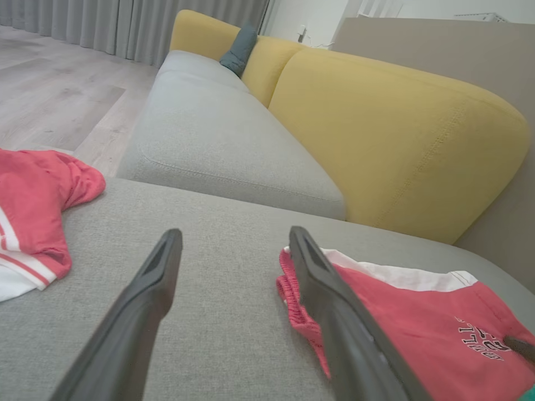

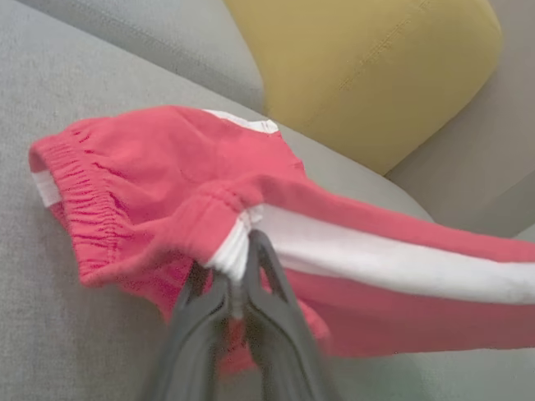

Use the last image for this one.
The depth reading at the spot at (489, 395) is forty-two centimetres.
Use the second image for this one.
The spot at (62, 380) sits sixteen centimetres from the camera.
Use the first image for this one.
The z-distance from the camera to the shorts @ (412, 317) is thirty centimetres.
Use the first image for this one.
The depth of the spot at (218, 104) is ninety-seven centimetres.
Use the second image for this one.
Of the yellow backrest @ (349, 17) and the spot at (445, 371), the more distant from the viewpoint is the yellow backrest @ (349, 17).
